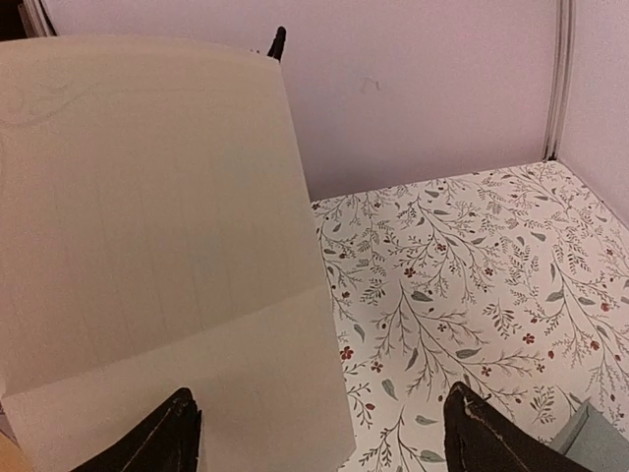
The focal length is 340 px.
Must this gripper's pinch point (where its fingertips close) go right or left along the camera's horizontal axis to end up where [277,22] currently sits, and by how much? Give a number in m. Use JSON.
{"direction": "left", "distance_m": 0.068}

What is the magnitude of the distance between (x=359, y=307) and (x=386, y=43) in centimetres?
46.3

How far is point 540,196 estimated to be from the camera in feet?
1.853

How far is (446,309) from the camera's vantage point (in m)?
0.439

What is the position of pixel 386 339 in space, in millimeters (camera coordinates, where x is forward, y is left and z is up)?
(424, -94, -141)

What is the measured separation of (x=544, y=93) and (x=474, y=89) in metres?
0.200

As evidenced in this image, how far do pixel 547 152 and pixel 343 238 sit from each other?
582 mm

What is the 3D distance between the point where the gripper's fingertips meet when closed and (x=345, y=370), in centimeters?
33.3

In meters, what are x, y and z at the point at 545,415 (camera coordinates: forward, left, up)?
(0.290, -0.272, -0.215)

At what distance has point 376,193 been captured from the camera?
2.193ft

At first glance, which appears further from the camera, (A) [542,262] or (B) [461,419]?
(A) [542,262]

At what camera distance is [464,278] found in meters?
0.469

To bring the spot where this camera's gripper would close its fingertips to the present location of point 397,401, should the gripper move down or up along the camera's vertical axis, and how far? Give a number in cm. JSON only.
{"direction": "down", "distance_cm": 14.8}

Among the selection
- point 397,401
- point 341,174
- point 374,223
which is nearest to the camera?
point 397,401

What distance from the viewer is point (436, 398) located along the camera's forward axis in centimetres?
34.8

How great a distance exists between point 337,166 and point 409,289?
12.86 inches

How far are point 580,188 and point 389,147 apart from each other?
43.5 centimetres

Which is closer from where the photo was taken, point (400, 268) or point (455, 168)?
point (400, 268)

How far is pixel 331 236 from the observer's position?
1.959ft

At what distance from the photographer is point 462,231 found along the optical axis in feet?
1.782

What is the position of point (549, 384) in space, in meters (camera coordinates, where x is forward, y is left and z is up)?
(0.316, -0.290, -0.188)

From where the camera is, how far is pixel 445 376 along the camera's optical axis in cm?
36.7

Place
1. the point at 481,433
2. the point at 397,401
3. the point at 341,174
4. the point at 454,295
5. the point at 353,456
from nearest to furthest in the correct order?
1. the point at 481,433
2. the point at 353,456
3. the point at 397,401
4. the point at 454,295
5. the point at 341,174

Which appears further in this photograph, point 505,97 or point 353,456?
point 505,97

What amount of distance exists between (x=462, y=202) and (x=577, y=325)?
0.318 metres

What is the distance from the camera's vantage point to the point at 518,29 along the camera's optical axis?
1.664ft

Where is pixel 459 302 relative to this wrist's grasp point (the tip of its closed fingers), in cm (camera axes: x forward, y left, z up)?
(34.8, -20.3, -4.6)
